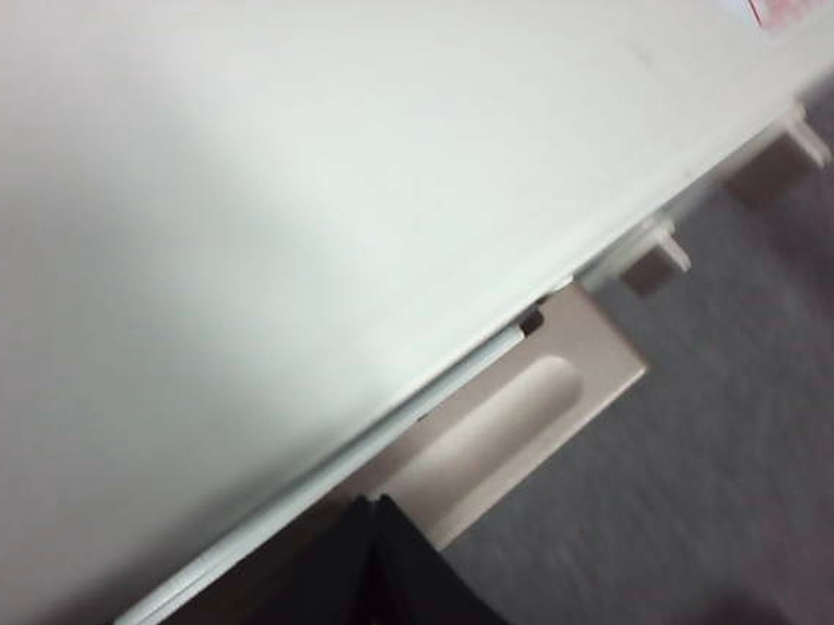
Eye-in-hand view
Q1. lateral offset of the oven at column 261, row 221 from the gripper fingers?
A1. 2.2 centimetres to the left.

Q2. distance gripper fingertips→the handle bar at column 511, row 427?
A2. Roughly 3.2 centimetres.

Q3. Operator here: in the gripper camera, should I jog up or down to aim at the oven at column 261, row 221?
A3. Up.

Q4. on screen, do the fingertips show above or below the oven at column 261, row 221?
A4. Below.

